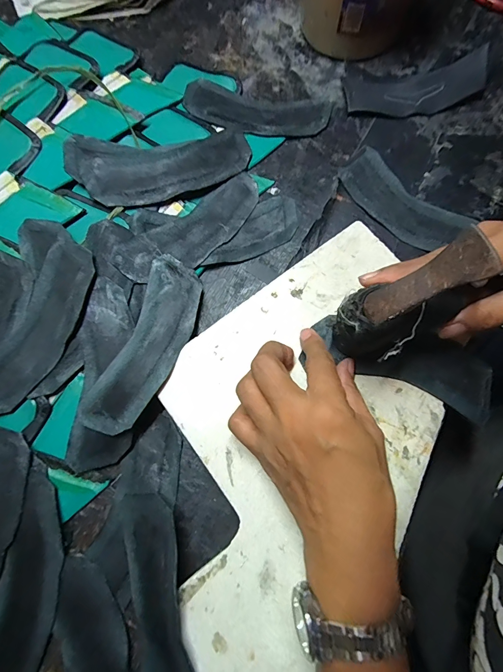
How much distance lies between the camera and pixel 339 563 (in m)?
0.180

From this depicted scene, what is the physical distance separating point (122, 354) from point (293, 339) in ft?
0.443

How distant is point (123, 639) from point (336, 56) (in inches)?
21.72

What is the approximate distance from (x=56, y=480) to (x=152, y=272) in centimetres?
17.7

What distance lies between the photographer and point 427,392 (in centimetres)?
25.2

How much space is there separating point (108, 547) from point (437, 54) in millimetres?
558

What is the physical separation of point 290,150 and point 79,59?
0.738ft

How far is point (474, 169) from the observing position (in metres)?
0.327

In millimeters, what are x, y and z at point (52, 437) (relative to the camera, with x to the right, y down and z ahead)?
(-152, 78, 263)

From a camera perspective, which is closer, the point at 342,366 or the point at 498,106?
the point at 342,366

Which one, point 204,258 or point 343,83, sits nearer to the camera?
point 204,258

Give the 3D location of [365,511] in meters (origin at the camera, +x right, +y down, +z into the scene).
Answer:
(0.060, 0.092, 0.180)

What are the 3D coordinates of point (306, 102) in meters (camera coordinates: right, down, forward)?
(0.057, -0.240, 0.354)

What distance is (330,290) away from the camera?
0.910 feet

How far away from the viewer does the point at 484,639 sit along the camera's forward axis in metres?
0.169

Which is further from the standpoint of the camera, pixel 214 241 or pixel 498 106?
pixel 498 106

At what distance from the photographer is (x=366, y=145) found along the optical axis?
13.23 inches

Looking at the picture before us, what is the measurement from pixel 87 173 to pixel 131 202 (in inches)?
1.92

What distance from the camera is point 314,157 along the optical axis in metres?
0.340

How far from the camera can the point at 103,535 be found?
0.256 meters

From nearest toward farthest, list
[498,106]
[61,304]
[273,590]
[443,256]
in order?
[443,256]
[273,590]
[61,304]
[498,106]

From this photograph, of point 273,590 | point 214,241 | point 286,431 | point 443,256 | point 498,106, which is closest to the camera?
point 443,256

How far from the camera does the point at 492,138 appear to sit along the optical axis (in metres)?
0.335
